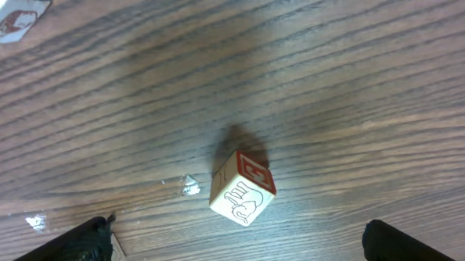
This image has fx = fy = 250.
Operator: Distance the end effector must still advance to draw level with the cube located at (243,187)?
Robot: 5.1 cm
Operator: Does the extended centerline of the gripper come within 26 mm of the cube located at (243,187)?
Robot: yes
